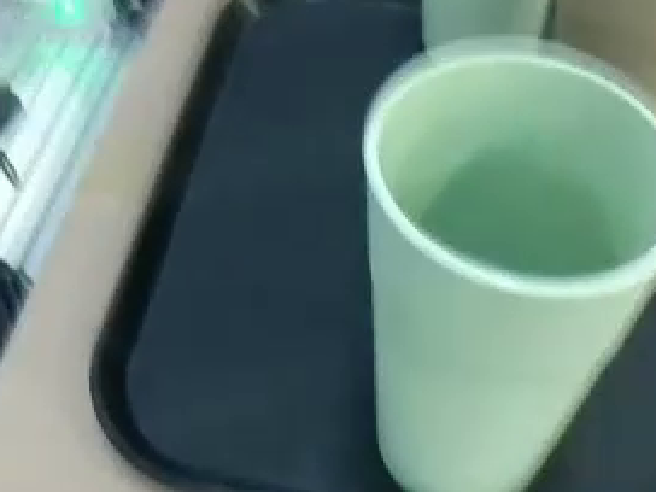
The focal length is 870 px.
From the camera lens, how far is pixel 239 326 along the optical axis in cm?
38.1

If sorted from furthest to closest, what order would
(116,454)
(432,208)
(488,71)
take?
1. (116,454)
2. (432,208)
3. (488,71)

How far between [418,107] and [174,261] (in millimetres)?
187

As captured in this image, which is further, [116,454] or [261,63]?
[261,63]

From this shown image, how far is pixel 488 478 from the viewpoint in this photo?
299 mm

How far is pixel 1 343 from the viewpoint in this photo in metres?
0.525

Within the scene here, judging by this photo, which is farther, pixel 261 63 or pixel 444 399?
pixel 261 63

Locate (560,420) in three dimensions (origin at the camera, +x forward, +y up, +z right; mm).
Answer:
(274, -56, 76)

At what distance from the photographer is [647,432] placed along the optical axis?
346 mm

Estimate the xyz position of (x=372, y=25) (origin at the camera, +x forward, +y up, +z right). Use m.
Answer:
(0.511, 0.132, 0.027)

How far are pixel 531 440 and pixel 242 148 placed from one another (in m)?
0.234

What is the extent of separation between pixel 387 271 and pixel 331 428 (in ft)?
0.437

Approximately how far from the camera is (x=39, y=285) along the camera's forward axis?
39.6cm

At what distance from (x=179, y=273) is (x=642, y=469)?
22.2 cm

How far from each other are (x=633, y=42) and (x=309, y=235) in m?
0.173

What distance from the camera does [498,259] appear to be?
312mm

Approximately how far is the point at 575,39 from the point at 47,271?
0.261 m

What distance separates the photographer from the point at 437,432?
275 millimetres

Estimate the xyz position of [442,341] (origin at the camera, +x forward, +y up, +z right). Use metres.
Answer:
(0.230, -0.025, 0.031)

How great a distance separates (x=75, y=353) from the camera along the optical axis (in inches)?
14.64

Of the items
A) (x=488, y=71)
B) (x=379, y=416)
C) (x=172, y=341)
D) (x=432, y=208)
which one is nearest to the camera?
(x=488, y=71)

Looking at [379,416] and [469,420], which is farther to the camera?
[379,416]

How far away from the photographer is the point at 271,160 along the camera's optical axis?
0.443 metres
